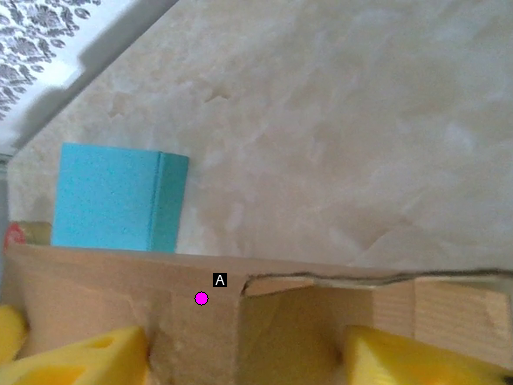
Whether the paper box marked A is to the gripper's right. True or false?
false
